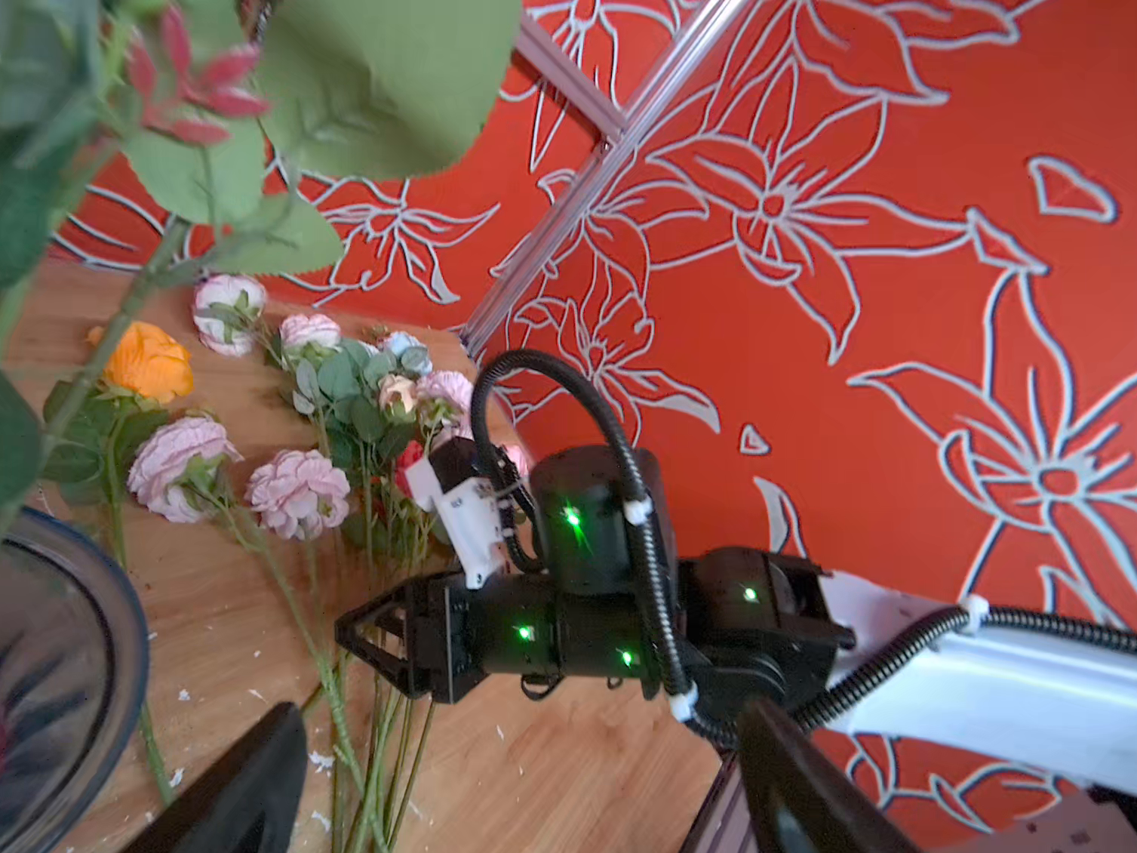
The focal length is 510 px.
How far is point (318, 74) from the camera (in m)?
0.118
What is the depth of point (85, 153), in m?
0.111
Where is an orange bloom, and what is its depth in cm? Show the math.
Position in the image: (147, 366)
Edges: (142, 396), (166, 333)
Size in pixels = √((166 - 142)² + (396 - 333)²) = 67 px
Actual size ≈ 5.3 cm
Distance = focal length × actual size / size in pixels = 510 × 5.3 / 67 = 40.3 cm
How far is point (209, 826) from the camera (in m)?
0.067
